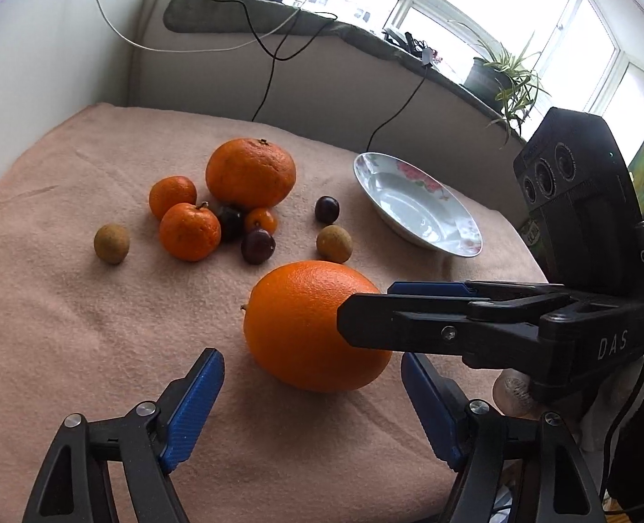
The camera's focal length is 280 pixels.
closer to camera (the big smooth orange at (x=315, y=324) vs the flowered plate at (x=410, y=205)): the big smooth orange
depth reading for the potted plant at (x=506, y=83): 17.0 inches
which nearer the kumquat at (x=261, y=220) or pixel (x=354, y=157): the kumquat at (x=261, y=220)
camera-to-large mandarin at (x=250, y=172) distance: 7.4 inches
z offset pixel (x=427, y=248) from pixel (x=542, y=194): 6.2 inches
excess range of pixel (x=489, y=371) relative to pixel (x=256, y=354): 3.2 inches
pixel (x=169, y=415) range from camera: 2.6 inches
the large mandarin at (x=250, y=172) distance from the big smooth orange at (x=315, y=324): 5.0 inches
